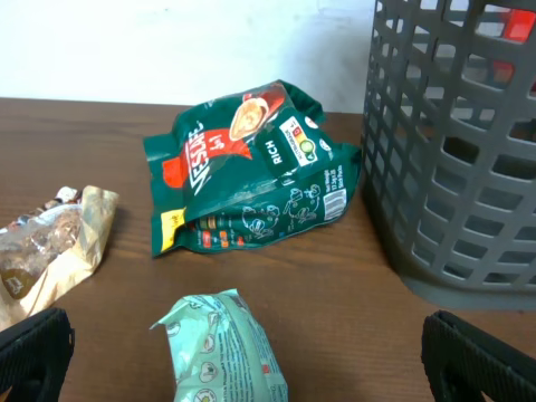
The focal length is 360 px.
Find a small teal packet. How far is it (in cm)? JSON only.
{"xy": [227, 370], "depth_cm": 20.1}
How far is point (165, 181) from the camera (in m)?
0.399
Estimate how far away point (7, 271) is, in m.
0.276
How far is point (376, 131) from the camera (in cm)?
34.3
